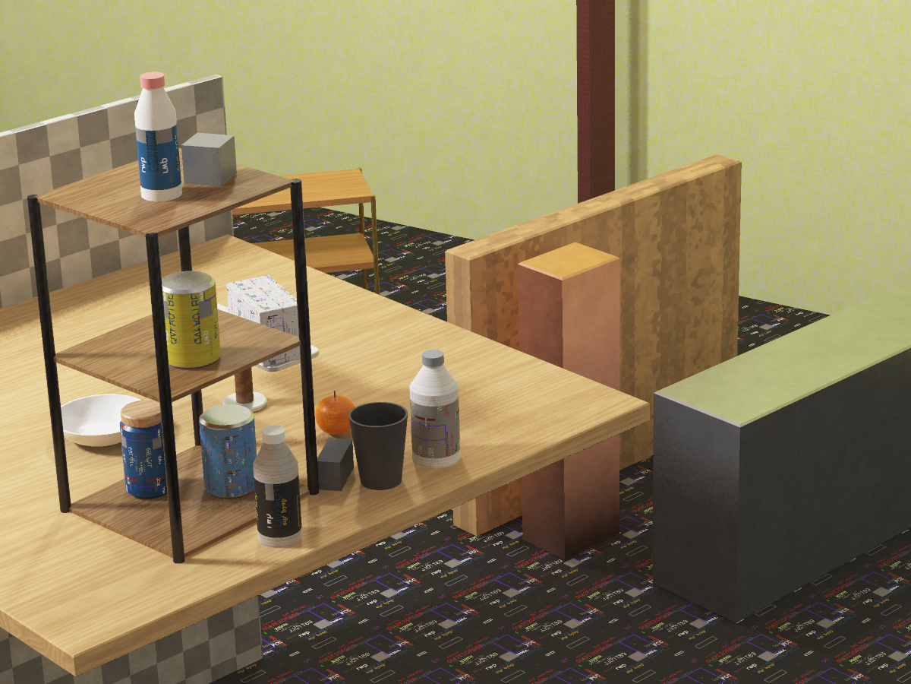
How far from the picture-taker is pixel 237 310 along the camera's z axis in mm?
3341

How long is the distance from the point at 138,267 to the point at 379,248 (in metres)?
2.493

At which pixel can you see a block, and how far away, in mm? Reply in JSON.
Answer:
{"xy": [335, 463], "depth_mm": 3168}

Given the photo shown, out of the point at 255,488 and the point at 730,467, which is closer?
the point at 255,488

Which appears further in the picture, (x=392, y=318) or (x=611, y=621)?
(x=611, y=621)

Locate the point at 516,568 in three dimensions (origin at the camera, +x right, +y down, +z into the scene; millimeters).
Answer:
(124, 460, 4756)

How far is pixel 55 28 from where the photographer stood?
7109 mm

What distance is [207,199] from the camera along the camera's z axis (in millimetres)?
2947

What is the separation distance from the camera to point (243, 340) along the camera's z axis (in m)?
3.093

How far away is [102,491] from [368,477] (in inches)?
14.31

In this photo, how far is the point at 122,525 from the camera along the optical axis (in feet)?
10.152

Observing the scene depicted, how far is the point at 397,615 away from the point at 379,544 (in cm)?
29.8

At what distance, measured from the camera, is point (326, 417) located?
3317 mm

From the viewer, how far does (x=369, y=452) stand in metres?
3.155

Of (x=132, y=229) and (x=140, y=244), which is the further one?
(x=140, y=244)

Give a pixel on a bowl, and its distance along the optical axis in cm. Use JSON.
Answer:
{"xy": [94, 419], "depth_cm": 339.8}

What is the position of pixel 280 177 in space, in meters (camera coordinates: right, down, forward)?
(-0.226, -0.212, 3.017)

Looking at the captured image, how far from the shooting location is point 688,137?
19.612 ft

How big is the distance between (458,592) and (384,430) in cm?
158.5
